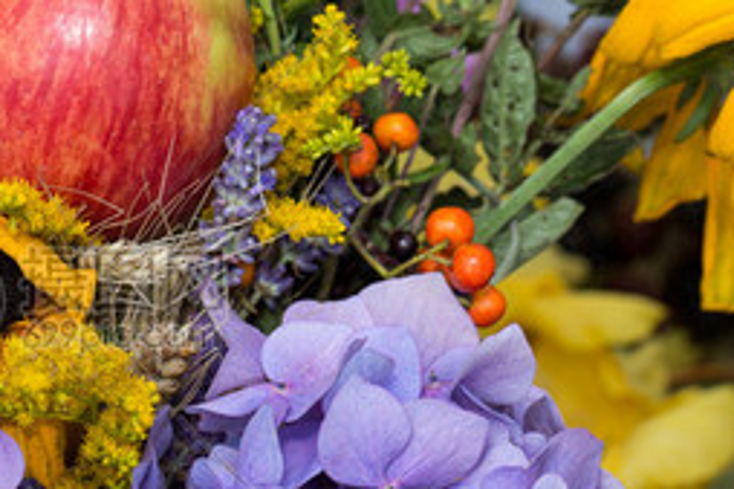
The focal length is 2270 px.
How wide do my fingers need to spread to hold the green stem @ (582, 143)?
0.005 meters

